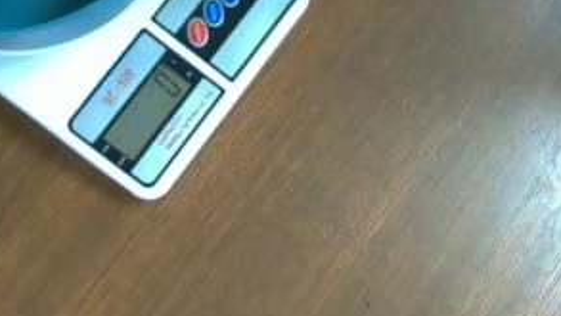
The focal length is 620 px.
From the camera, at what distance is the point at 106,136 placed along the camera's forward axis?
12.69 inches

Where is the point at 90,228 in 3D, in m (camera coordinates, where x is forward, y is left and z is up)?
(0.331, 0.104, -0.039)

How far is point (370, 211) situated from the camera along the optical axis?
13.88 inches

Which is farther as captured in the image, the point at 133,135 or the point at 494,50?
the point at 494,50

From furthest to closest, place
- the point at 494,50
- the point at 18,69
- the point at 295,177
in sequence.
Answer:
the point at 494,50
the point at 295,177
the point at 18,69

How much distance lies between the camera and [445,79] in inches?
14.68

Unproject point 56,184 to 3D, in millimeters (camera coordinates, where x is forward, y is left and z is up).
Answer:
(333, 123, -15)

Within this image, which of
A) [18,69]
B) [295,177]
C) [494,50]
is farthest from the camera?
[494,50]

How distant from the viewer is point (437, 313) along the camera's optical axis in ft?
1.138

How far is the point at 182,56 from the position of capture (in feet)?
1.102

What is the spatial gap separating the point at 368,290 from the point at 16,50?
221 millimetres

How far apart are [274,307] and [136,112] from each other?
0.422 ft

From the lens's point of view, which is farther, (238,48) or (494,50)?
(494,50)

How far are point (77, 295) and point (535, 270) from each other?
25.4cm

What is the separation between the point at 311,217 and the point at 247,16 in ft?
0.382

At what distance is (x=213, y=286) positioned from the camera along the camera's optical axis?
1.096 feet

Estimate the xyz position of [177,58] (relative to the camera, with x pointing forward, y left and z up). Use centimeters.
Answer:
(33.5, 5.6, 5.4)

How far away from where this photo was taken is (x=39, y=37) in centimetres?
26.2

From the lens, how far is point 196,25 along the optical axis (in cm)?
33.9

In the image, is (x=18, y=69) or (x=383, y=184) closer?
(x=18, y=69)

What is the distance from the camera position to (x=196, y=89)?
336mm

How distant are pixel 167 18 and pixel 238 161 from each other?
0.087 m

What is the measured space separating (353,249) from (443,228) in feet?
0.174
